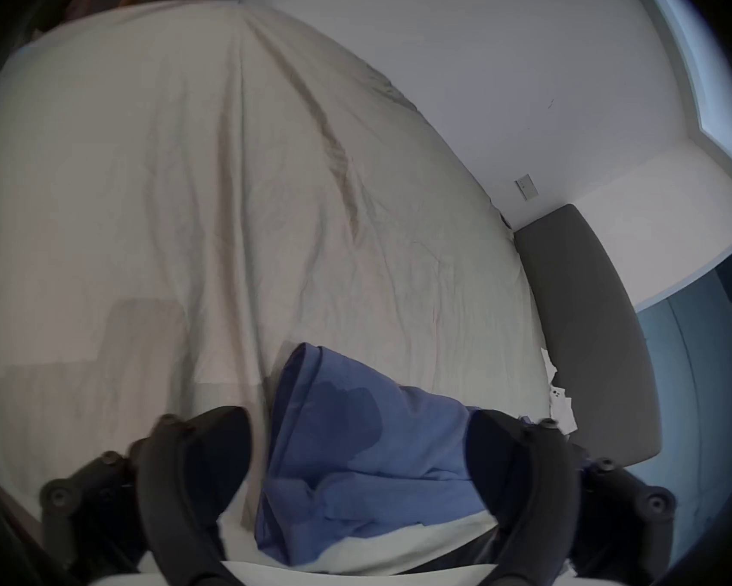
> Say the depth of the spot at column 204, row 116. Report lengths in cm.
Maybe 16.3 cm.
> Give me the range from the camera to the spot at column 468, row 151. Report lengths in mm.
Maybe 1143 mm.
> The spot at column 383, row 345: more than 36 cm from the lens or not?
No
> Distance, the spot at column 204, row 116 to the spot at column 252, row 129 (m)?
I'd say 0.054 m.
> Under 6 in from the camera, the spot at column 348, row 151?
No
